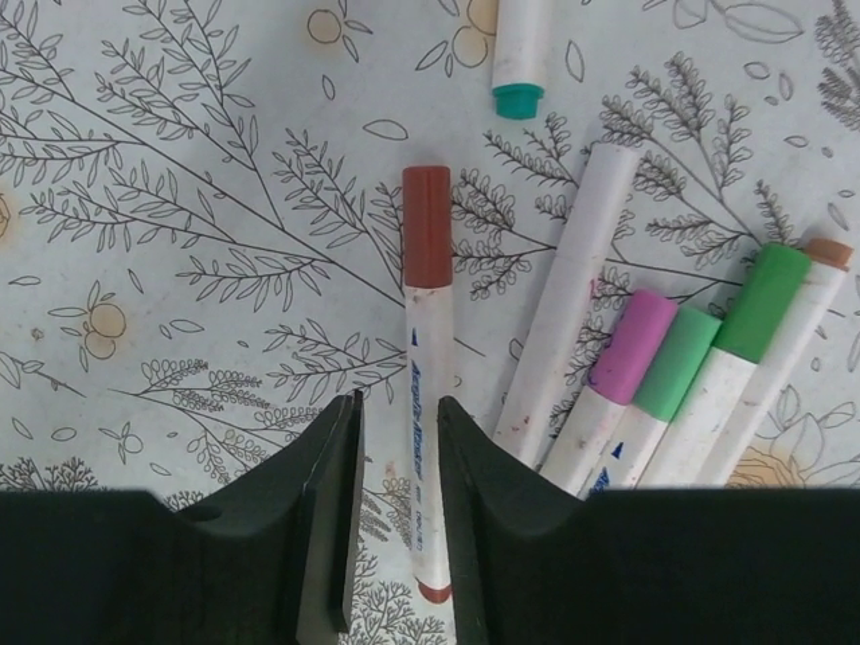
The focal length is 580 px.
Prompt: If a robot mixed up left and right and fetched what it thought was the right one of the teal cap at pixel (515, 97) and the green cap at pixel (685, 346) in this image, which would it bring, the teal cap at pixel (515, 97) or the green cap at pixel (685, 346)?
Response: the teal cap

Prompt: Which way should the green cap at pixel (685, 346) slide to get closer to the centre of the photo, right or left?
Response: left

Prompt: If you convert top-origin pixel y to y-up coordinates using y' = height - y, which has the larger y', the teal cap at pixel (515, 97) or the green cap at pixel (685, 346)?
Response: the teal cap

